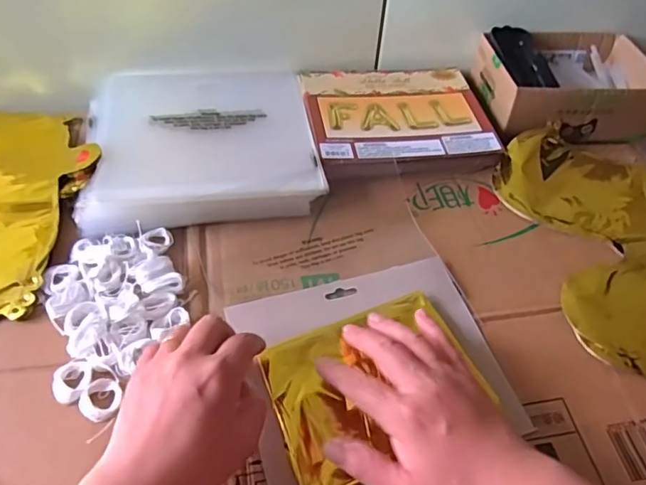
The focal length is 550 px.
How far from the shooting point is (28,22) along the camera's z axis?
22.80 inches

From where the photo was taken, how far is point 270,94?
620 millimetres

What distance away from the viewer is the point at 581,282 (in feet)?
1.60

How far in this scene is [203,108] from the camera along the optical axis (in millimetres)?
600

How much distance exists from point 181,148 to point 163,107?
0.260 ft

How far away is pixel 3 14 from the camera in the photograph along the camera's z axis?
0.57 meters

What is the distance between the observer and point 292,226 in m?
0.51

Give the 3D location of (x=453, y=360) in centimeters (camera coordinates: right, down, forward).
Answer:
(9.0, 8.1, 37.7)

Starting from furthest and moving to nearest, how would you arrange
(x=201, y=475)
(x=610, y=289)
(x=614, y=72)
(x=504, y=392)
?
(x=614, y=72) → (x=610, y=289) → (x=504, y=392) → (x=201, y=475)

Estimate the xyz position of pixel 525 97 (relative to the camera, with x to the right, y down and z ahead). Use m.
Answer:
(0.215, -0.153, 0.579)

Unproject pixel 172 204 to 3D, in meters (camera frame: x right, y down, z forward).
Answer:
(-0.136, -0.034, 0.499)

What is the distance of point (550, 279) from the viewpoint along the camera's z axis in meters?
0.49

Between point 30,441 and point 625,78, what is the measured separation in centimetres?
71.0

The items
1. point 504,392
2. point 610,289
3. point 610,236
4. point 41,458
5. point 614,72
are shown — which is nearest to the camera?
point 41,458

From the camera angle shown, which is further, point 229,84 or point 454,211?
point 229,84

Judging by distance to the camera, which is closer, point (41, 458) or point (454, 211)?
point (41, 458)

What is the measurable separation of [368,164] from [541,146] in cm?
20.6

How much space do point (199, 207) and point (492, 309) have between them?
0.28m

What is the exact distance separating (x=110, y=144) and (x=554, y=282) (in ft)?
1.45

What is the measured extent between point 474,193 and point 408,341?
0.800ft

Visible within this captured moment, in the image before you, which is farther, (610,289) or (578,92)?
(578,92)

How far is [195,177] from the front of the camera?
52.3cm

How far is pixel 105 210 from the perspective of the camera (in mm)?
485
